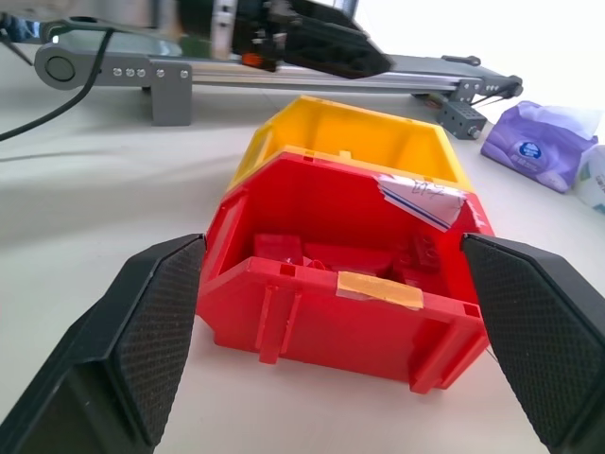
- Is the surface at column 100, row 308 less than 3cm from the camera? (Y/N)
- N
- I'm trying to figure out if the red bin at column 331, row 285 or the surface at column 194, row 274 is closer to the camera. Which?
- the surface at column 194, row 274
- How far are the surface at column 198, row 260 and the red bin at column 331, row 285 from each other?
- 8.0cm
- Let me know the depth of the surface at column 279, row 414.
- 18.4cm
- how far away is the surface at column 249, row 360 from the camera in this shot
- 20.5cm
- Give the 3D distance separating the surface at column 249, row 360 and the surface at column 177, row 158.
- 22.7cm
